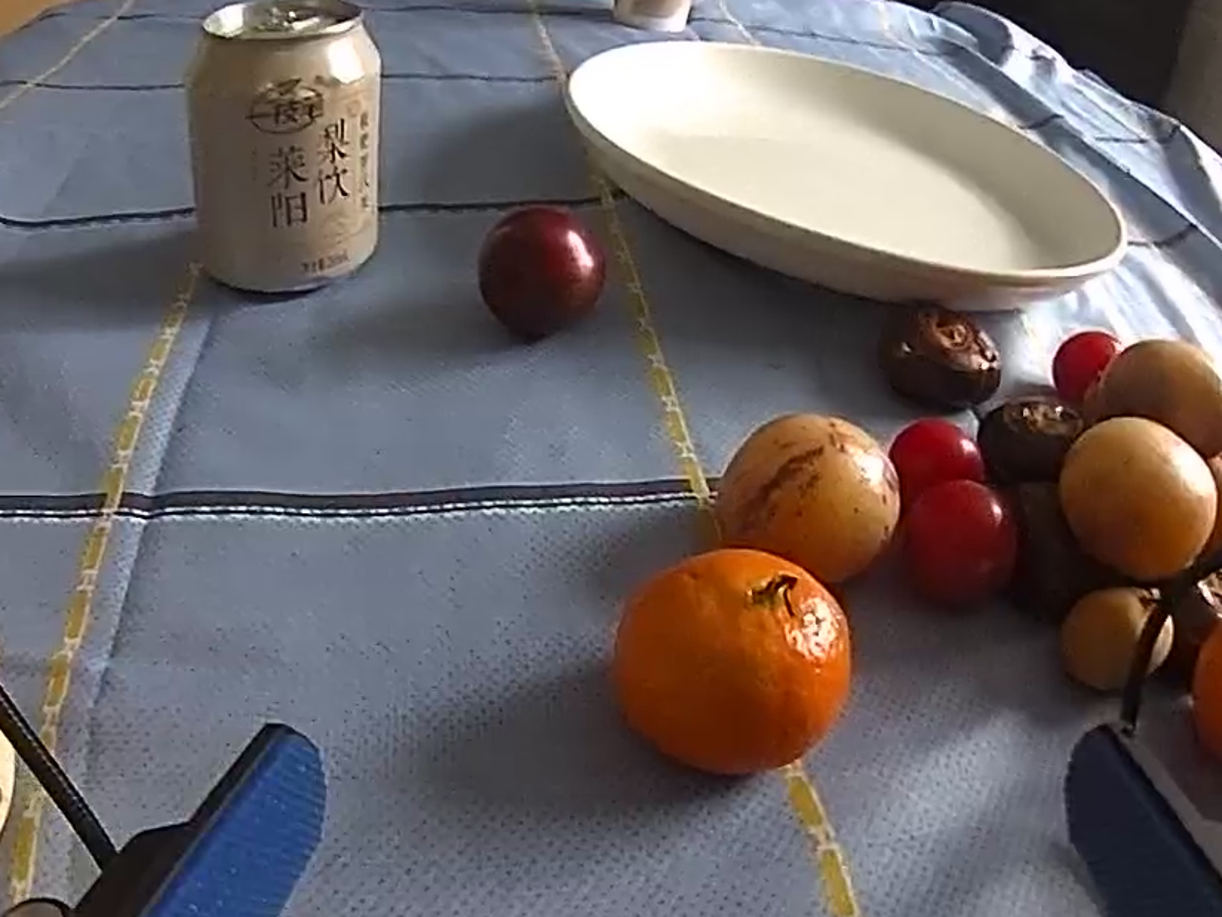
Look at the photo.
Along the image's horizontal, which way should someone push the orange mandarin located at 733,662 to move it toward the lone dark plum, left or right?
Left.
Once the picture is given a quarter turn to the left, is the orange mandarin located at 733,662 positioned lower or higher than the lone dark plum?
Higher.
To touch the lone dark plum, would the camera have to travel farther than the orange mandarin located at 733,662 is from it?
Yes.
